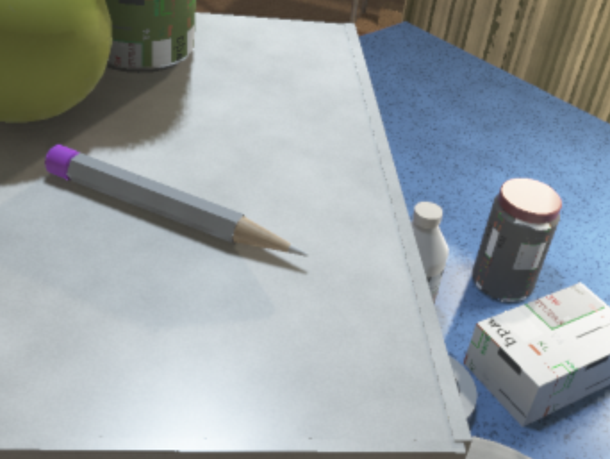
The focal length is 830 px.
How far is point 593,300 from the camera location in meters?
0.953

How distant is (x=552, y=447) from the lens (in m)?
0.862

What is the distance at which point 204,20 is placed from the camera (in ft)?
1.386

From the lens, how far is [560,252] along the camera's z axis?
1123mm

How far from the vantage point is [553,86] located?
1.480 m

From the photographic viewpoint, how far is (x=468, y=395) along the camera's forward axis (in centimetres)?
87.2

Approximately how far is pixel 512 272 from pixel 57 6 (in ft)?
2.594

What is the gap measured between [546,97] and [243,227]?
1.304m

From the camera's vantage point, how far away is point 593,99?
1.433 meters

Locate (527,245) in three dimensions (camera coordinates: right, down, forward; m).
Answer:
(0.259, 0.018, 0.970)

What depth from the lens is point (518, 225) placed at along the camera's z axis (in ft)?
3.140

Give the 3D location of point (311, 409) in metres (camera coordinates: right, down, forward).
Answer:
(0.002, 0.050, 0.234)

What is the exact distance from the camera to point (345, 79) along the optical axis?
0.390 metres

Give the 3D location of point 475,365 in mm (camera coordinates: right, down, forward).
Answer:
(188, 149, 922)
